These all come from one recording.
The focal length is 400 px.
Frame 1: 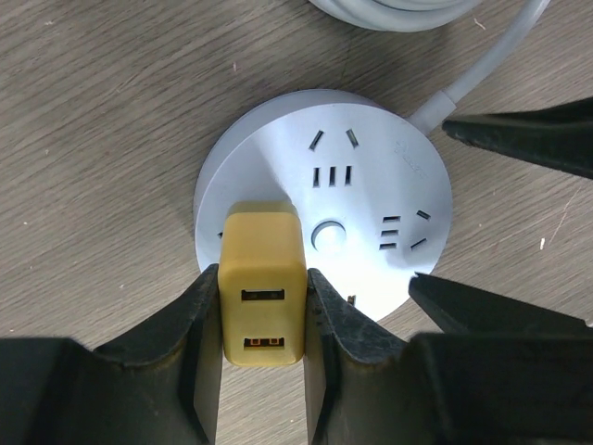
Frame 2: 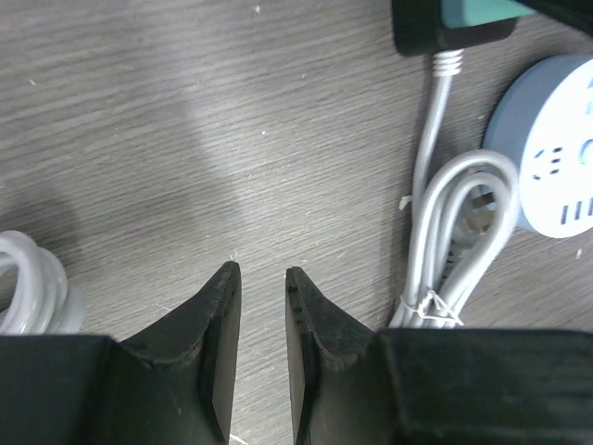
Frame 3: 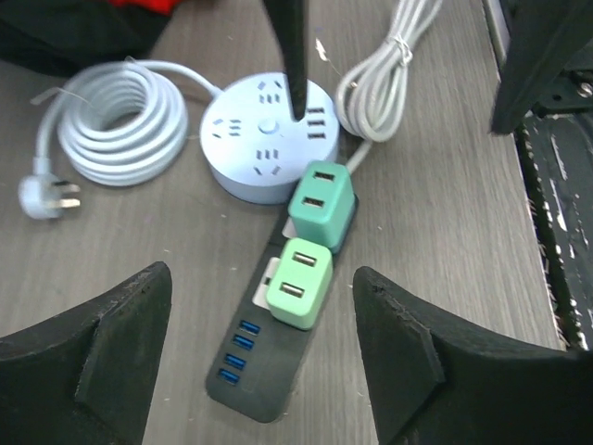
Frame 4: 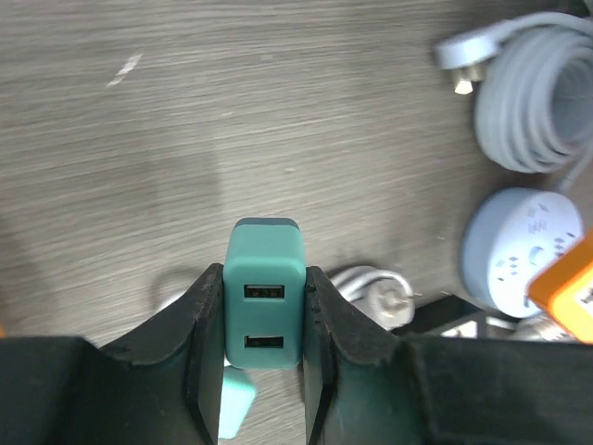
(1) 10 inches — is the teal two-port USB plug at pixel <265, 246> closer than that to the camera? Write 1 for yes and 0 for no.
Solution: 1
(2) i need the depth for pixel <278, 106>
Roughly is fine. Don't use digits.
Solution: Ten inches.
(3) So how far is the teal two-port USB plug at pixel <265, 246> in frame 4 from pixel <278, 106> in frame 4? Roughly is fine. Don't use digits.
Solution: Six inches.
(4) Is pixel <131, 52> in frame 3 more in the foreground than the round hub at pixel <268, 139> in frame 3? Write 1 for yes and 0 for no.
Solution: 0
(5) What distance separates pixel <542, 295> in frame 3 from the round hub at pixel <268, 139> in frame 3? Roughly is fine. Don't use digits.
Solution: Nine inches.
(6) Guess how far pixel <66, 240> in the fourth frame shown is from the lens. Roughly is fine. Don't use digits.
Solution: Eight inches.
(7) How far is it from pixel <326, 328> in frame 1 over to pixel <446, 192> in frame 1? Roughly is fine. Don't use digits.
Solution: Four inches.
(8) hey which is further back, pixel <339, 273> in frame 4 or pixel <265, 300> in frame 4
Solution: Pixel <339, 273> in frame 4.
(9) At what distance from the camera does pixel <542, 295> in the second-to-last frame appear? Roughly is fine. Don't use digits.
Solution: Eleven inches.
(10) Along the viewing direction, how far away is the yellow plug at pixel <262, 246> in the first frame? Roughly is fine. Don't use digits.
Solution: Five inches.
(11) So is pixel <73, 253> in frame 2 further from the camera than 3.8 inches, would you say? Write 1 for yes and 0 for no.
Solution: 1
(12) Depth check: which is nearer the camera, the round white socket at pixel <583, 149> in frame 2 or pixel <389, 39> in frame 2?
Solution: Pixel <389, 39> in frame 2.
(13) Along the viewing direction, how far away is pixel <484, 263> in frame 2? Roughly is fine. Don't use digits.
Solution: Nine inches.
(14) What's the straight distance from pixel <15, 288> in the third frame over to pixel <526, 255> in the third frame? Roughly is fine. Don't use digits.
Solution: Fifteen inches.
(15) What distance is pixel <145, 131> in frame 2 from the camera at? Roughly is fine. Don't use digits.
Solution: Seven inches.
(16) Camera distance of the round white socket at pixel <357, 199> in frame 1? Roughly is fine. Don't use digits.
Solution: Six inches.
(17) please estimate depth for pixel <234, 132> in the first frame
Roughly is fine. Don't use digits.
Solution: Six inches.
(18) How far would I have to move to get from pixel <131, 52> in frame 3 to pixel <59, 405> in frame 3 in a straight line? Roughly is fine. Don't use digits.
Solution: Fourteen inches.
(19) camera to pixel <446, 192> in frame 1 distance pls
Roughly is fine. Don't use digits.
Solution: Seven inches.
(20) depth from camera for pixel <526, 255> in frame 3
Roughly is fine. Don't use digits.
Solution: Eleven inches.
